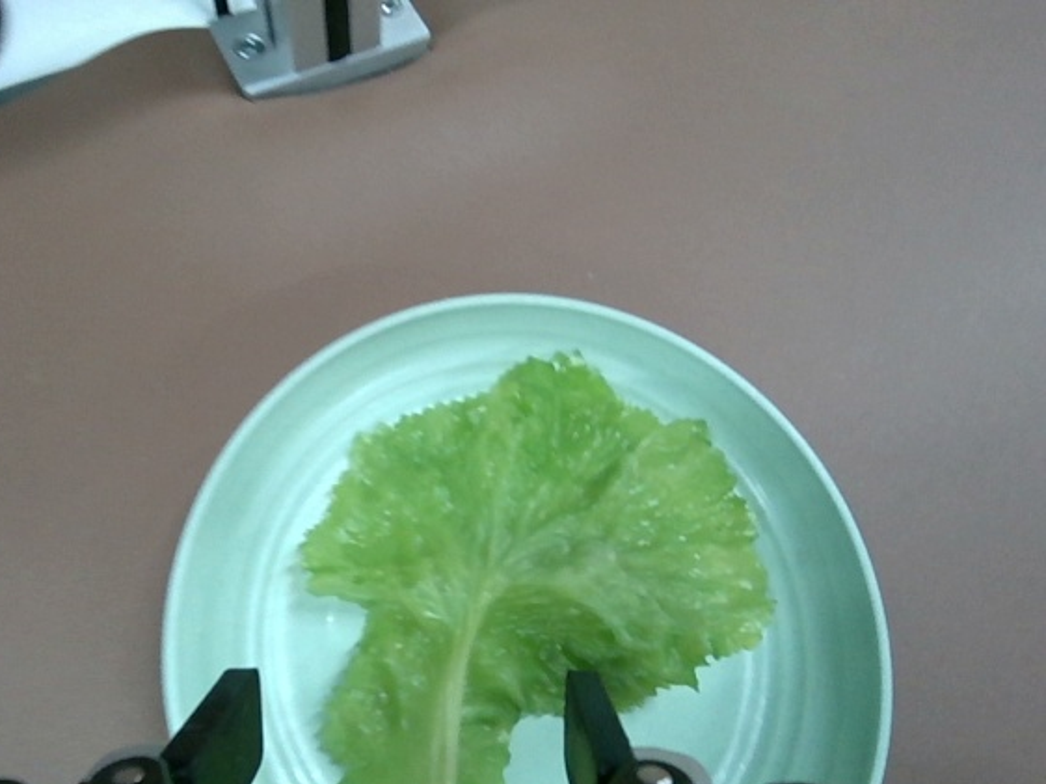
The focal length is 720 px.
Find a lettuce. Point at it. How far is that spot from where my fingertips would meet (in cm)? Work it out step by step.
Where the fingertips would meet: pixel (411, 727), depth: about 16.4 cm
Lettuce: pixel (522, 531), depth: about 20.8 cm
Forward = object depth - fingertip depth = 20.8 - 16.4 = 4.4 cm
Right of the fingertips: about 2.9 cm
Down from the fingertips: about -4.0 cm
Straight-line distance = sqrt(forward^2 + right^2 + down^2) = sqrt(4.4^2 + 2.9^2 + (-4.0)^2) = 6.6 cm
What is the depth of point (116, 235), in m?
0.251
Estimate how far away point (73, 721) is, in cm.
19.8
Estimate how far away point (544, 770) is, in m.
0.197
